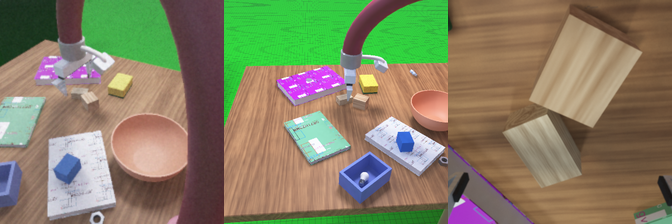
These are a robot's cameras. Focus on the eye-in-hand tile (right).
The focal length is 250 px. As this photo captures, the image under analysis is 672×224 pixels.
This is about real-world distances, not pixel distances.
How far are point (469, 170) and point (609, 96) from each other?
135 mm

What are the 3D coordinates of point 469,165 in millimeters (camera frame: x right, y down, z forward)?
(-74, 44, 206)

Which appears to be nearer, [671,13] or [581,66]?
[581,66]

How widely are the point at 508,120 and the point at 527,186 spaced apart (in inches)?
2.91

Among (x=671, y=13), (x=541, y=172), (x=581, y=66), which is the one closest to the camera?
(x=581, y=66)

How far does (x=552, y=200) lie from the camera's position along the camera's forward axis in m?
0.226

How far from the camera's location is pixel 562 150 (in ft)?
0.546

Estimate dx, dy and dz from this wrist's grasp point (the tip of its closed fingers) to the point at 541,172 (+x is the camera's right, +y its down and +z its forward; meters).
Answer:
(-0.015, 0.007, 0.039)

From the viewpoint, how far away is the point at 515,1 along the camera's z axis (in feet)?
0.474

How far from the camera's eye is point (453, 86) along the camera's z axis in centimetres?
17.3

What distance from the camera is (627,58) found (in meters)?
0.121

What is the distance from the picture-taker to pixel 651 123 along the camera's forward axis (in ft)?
0.598

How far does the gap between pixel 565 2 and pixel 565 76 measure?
48mm

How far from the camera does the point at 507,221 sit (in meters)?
0.213

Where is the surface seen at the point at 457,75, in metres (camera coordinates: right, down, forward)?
(-0.068, -0.025, 0.168)

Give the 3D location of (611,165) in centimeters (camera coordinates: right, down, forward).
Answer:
(4.2, 4.3, 20.3)

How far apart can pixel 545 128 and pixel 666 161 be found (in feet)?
0.349

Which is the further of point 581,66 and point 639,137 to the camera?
point 639,137

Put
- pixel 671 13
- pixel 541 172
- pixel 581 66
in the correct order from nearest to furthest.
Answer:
pixel 581 66 → pixel 671 13 → pixel 541 172

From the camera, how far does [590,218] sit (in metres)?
0.236

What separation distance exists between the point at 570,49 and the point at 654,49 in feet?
0.213

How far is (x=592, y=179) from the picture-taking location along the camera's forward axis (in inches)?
8.32

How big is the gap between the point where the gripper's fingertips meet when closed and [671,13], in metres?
0.112

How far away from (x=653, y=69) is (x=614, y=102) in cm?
3.3
